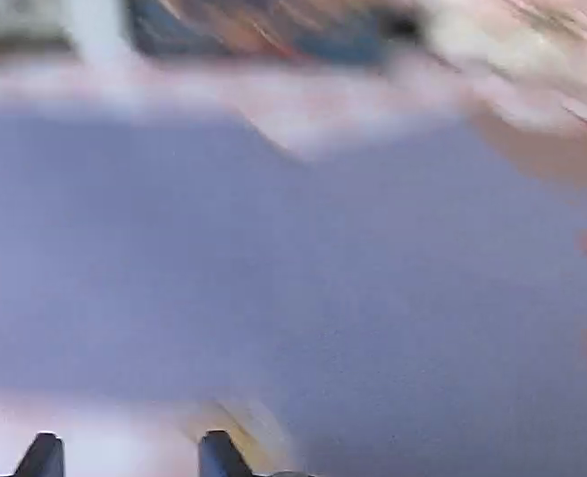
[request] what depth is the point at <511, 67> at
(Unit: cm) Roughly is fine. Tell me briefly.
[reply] The z-distance from the camera to the point at <511, 67> is 45 cm.
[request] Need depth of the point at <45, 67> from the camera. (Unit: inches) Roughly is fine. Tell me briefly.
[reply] The camera sees the point at <45, 67> at a depth of 18 in.
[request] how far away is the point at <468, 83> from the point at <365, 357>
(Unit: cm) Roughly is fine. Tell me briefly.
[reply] distance from the point at <365, 357> to the point at <468, 83> is roughly 26 cm
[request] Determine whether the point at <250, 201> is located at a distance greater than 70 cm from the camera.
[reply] Nope
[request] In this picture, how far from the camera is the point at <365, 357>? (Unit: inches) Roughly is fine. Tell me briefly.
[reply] From where the picture was taken, the point at <365, 357> is about 10 in away.
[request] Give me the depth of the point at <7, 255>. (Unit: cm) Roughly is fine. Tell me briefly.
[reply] The camera is separated from the point at <7, 255> by 30 cm.
